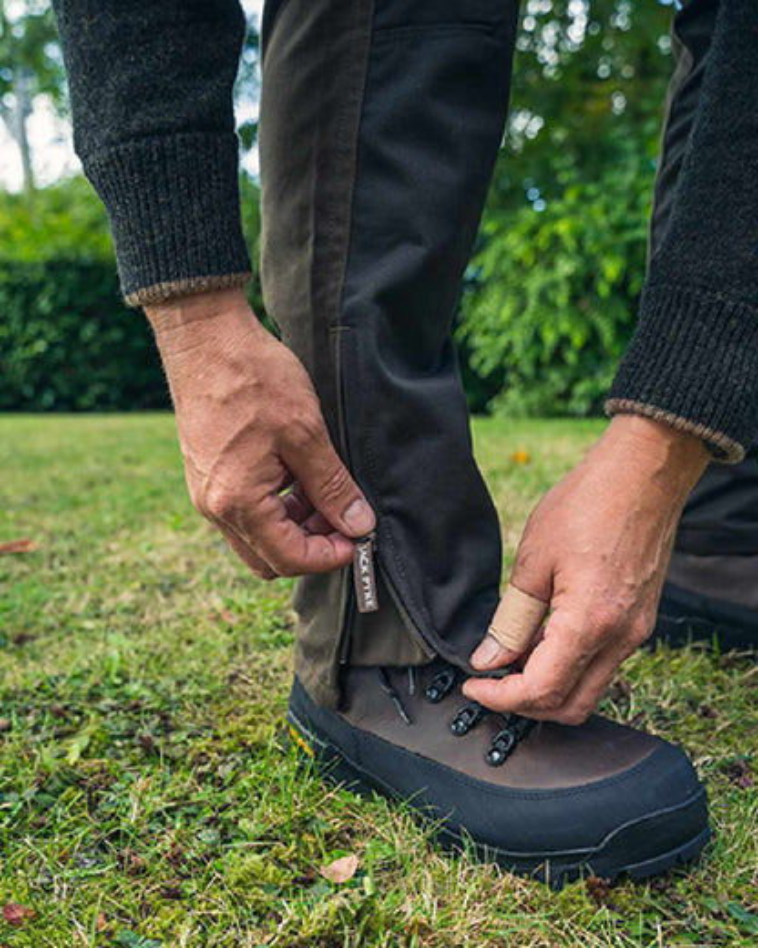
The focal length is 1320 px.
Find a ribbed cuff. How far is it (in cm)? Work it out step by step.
Position in the image: (174, 214)
Endpoints: (153, 139), (192, 292)
Size in pixels = sqrt((192 - 153)^2 + (292 - 139)^2) = 158 px
Actual size: about 9.4 cm
Distance = focal length * actual size / size in pixels = 1320 * 9.4 / 158 = 78.5 cm
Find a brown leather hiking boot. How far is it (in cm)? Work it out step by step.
Position in the image: (511, 775)
Endpoints: (288, 710), (707, 837)
Size in pixels = sqrt((707 - 288)^2 + (837 - 710)^2) = 438 px
Actual size: about 28.4 cm
Distance = focal length * actual size / size in pixels = 1320 * 28.4 / 438 = 85.6 cm
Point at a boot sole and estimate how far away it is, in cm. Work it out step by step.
Position in the image: (534, 866)
Endpoints: (294, 742), (695, 859)
Size in pixels = sqrt((695 - 294)^2 + (859 - 742)^2) = 418 px
Actual size: about 26.1 cm
Distance = focal length * actual size / size in pixels = 1320 * 26.1 / 418 = 82.4 cm
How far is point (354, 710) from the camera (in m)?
0.939
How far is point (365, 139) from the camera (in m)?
0.862
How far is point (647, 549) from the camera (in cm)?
80.7
